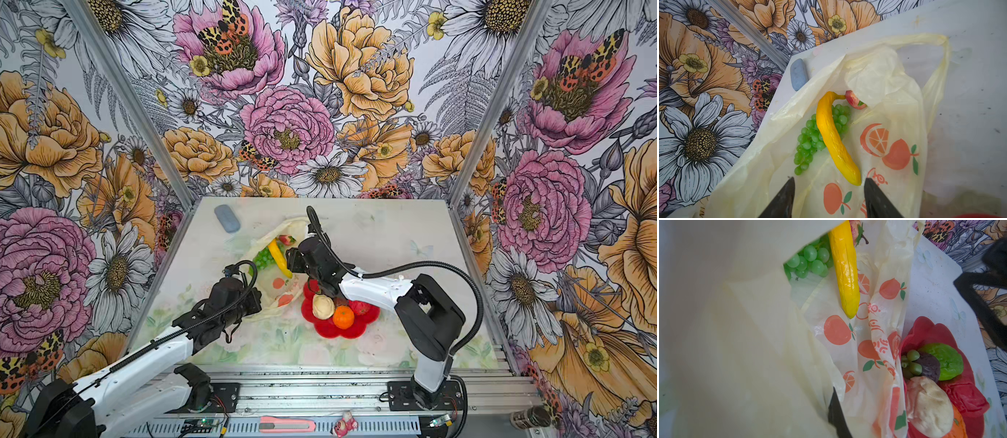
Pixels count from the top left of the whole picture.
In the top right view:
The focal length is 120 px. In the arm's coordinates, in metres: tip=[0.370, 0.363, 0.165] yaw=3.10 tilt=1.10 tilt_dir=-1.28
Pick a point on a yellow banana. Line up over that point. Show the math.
Yellow banana: pixel (835, 137)
Going straight down, the gripper lands at: (876, 188)
Gap right in the picture ≈ -0.040 m
Gap up in the picture ≈ 0.072 m
Picture right, in the arm's axes = (cos(yaw), sin(yaw)) = (cos(3.10), sin(3.10)) = (-0.999, 0.042)
Picture up, in the arm's axes = (-sin(yaw), cos(yaw)) = (-0.042, -0.999)
Move = gap right * picture right + gap up * picture up = -0.040 * (-0.999, 0.042) + 0.072 * (-0.042, -0.999) = (0.037, -0.074) m
Goal = tip + move = (0.370, 0.363) + (0.037, -0.074) = (0.407, 0.289) m
Length of the move = sqrt(0.037^2 + (-0.074)^2) = 0.083 m
Lined up to begin with (within 0.02 m)? 0.083 >= 0.02, so no
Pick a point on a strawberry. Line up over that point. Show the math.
Strawberry: pixel (853, 101)
Going straight down, the gripper lands at: (876, 188)
Gap right in the picture ≈ -0.008 m
Gap up in the picture ≈ 0.152 m
Picture right, in the arm's axes = (cos(yaw), sin(yaw)) = (cos(3.10), sin(3.10)) = (-0.999, 0.042)
Picture up, in the arm's axes = (-sin(yaw), cos(yaw)) = (-0.042, -0.999)
Move = gap right * picture right + gap up * picture up = -0.008 * (-0.999, 0.042) + 0.152 * (-0.042, -0.999) = (0.002, -0.152) m
Goal = tip + move = (0.370, 0.363) + (0.002, -0.152) = (0.372, 0.211) m
Length of the move = sqrt(0.002^2 + (-0.152)^2) = 0.152 m
Lined up to begin with (within 0.02 m)? 0.152 >= 0.02, so no
